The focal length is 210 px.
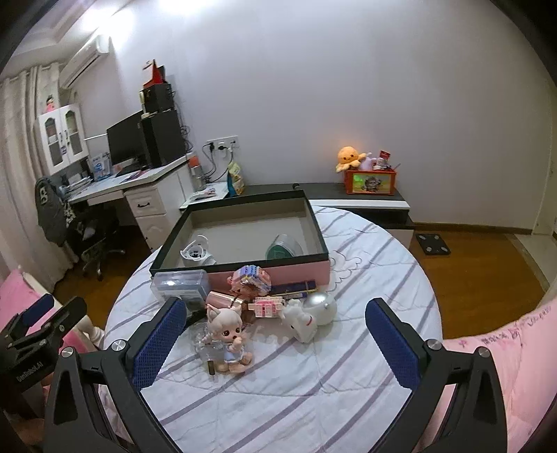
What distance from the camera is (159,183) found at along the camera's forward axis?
1.150 m

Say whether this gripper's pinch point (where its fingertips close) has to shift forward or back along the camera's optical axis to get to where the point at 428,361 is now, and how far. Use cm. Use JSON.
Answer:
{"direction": "back", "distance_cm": 7.5}

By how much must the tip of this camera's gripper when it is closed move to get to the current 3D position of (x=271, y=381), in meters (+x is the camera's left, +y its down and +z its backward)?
(0.004, 0.123, -0.074)

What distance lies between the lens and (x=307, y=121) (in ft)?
4.165

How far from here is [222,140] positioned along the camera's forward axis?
1428 millimetres

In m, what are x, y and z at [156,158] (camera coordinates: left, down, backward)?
(0.794, -0.540, -1.217)

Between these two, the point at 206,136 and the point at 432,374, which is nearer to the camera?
the point at 432,374

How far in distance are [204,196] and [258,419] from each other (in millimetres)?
1382

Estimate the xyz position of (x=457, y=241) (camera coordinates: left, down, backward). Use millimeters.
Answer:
(-1579, 18, -1355)

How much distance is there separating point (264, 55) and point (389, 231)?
1.403 meters

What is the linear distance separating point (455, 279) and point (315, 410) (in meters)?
1.482

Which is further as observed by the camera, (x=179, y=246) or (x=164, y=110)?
(x=164, y=110)

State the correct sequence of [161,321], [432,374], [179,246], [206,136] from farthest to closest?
1. [206,136]
2. [179,246]
3. [161,321]
4. [432,374]

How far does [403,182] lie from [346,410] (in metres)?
1.622

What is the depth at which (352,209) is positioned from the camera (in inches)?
46.49

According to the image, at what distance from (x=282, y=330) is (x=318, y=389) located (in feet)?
0.312

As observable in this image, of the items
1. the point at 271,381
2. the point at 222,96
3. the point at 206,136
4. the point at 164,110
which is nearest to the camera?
the point at 271,381

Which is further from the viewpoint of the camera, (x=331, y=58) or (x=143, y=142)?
(x=143, y=142)

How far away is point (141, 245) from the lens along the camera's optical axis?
1847mm

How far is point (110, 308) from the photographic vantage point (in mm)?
1193

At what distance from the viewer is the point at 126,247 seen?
1.834m

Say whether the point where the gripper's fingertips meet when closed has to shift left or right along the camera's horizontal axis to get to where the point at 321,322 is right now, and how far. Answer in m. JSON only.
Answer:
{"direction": "right", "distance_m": 0.057}

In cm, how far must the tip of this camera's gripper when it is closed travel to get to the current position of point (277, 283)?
18.7

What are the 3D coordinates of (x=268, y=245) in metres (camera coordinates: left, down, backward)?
(0.011, 0.011, -0.415)

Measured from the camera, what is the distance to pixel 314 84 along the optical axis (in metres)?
1.112

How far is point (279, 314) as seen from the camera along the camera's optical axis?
0.831 feet

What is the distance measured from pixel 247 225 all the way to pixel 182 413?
394mm
